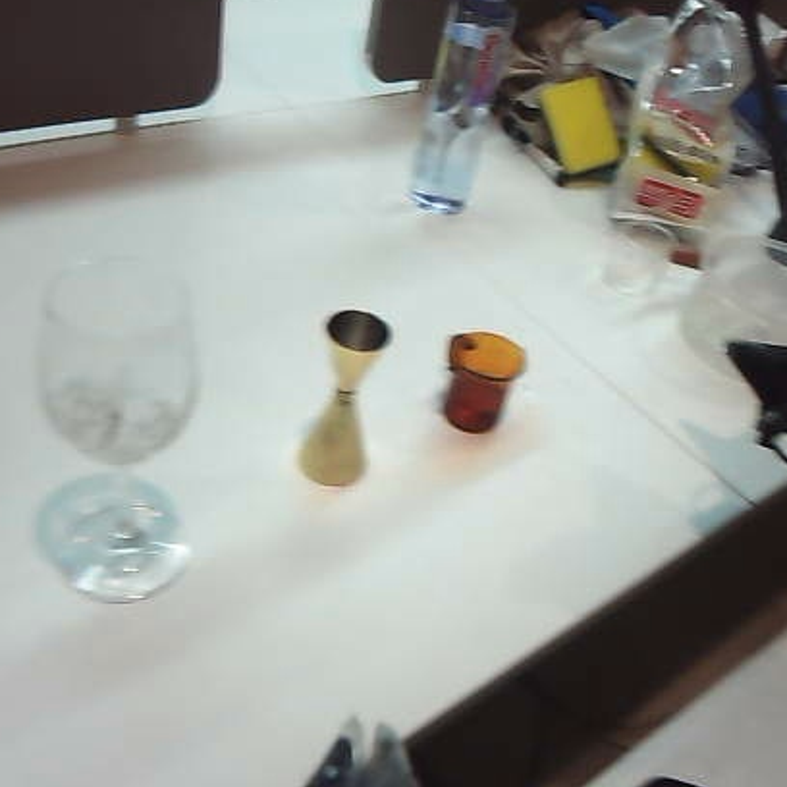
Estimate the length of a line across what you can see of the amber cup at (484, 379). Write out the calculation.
True size ≈ 7.8 cm
Edges: (479, 431), (489, 333)
Size in pixels = sqrt((489 - 479)^2 + (431 - 333)^2) = 99 px
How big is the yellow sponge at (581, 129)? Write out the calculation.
True size ≈ 10.1 cm
Edges: (567, 84), (593, 166)
Size in pixels = sqrt((593 - 567)^2 + (166 - 84)^2) = 86 px
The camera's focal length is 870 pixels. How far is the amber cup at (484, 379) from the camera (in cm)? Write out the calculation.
Depth = focal length * true size / size in pixels = 870 * 7.8 / 99 = 68.5 cm
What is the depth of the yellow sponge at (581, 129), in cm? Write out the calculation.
Depth = focal length * true size / size in pixels = 870 * 10.1 / 86 = 102.2 cm
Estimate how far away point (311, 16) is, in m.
1.244
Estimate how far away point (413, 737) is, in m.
0.512
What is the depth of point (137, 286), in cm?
44.8
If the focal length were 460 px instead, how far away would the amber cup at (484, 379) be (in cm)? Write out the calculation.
Depth = focal length * true size / size in pixels = 460 * 7.8 / 99 = 36.2 cm
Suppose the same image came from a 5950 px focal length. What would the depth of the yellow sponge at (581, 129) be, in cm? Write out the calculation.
Depth = focal length * true size / size in pixels = 5950 * 10.1 / 86 = 698.8 cm
